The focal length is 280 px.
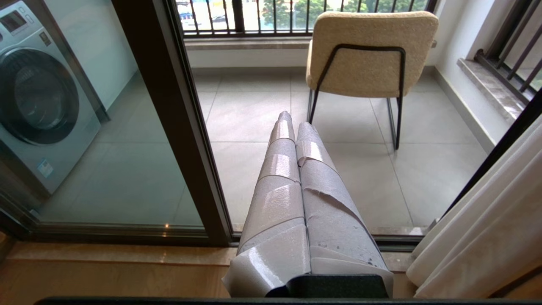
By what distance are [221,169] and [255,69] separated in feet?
3.59

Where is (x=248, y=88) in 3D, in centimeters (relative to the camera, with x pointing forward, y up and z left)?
(221.8, 55.5, 17.5)

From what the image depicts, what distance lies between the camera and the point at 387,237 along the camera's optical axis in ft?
3.91

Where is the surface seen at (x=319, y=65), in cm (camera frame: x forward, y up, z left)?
(140.5, 47.2, -25.6)

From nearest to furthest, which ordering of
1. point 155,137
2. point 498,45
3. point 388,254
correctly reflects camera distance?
point 155,137 < point 388,254 < point 498,45

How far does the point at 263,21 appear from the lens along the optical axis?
218.3 centimetres

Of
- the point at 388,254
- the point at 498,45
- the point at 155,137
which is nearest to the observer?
the point at 155,137

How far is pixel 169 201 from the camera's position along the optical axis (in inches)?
41.52

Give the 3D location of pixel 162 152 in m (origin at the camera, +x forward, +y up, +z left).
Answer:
(0.849, 0.016, 0.333)

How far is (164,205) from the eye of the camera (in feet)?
3.52

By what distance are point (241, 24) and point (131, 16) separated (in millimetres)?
1841

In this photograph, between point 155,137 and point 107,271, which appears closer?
point 155,137

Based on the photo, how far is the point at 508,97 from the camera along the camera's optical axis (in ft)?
4.71

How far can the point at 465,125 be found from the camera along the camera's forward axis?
1785mm

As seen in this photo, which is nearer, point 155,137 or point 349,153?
point 155,137

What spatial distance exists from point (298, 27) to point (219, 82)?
78.2 cm

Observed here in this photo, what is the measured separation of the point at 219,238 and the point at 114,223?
46.8 centimetres

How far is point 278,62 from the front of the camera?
2305 millimetres

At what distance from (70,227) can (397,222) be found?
153.2 centimetres

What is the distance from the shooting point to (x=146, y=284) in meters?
1.17

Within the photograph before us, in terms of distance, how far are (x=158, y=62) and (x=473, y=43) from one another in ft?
6.24

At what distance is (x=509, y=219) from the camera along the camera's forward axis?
630 millimetres
